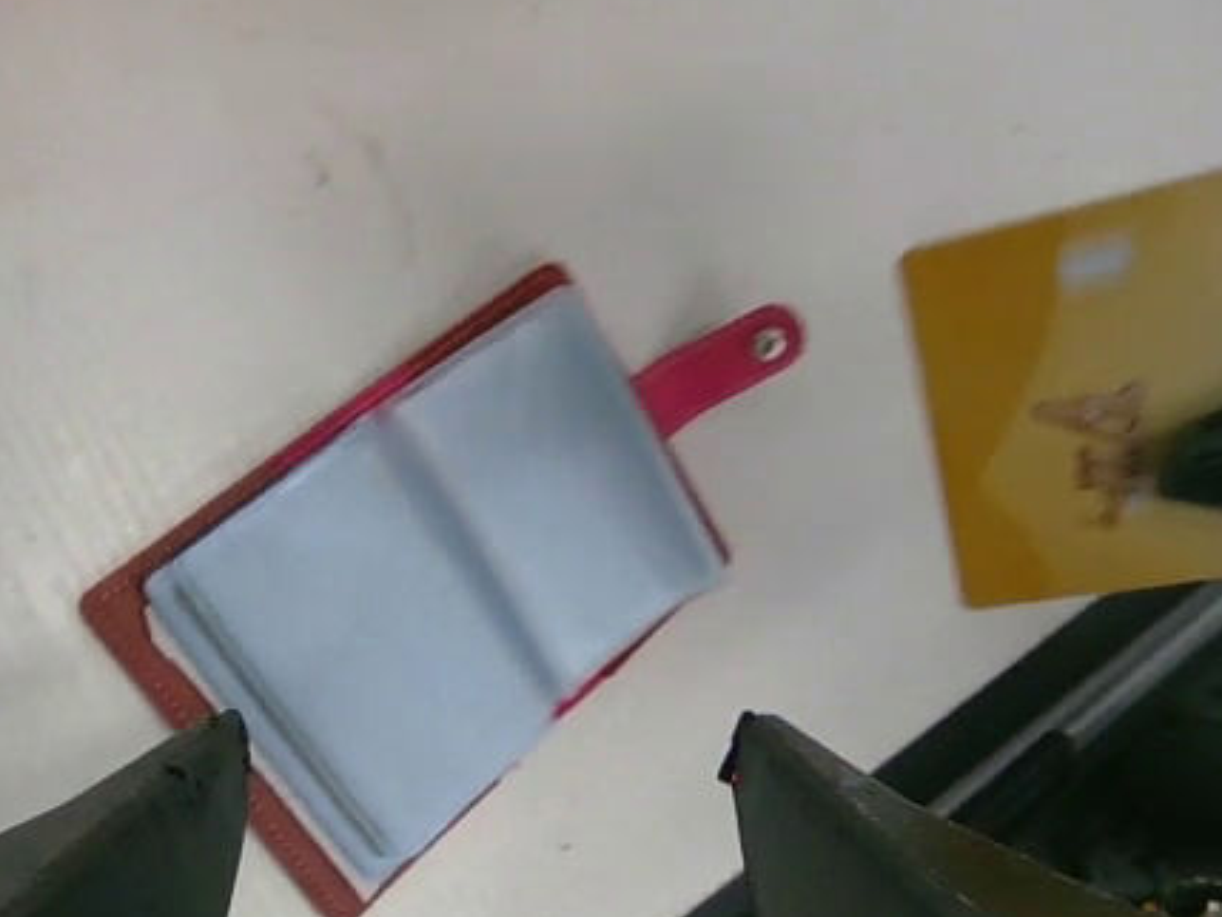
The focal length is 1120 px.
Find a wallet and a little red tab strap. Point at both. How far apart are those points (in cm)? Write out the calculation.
Wallet: at (465, 548), depth ≈ 29.1 cm
Little red tab strap: at (756, 348), depth ≈ 32.8 cm
Gap in the image plane ≈ 10.4 cm
Depth gap = 32.8 - 29.1 = 3.7 cm
Straight-line distance = √(gap in the image plane² + depth gap²) = √(10.4² + 3.7²) = 11.0 cm
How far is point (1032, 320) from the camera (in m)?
0.174
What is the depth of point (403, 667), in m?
0.282
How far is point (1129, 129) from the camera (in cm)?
44.6
